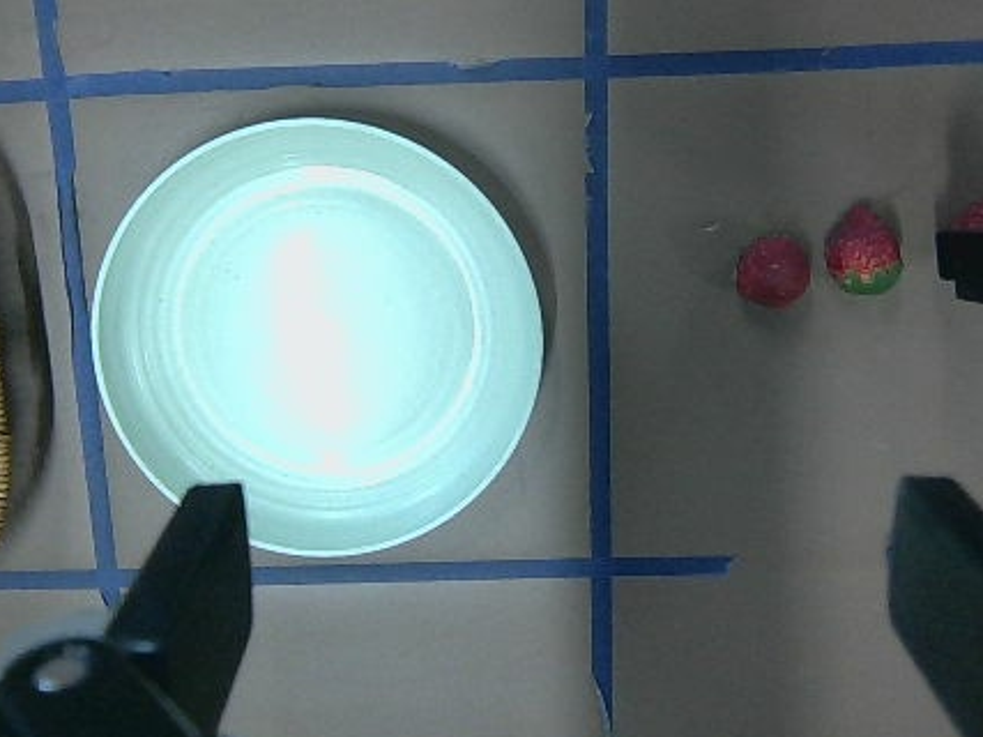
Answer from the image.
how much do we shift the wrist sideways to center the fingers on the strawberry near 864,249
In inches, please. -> 5.5 inches to the right
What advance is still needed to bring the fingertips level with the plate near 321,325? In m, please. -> Around 0.319 metres
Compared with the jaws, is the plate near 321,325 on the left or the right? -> Left
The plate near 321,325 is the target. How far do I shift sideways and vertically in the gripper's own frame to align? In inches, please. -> 3.8 inches to the left; 2.4 inches down
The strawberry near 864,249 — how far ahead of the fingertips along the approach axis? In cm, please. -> Around 30.1 centimetres
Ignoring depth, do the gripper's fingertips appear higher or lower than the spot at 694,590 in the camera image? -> Higher
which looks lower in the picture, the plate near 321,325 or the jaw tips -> The jaw tips
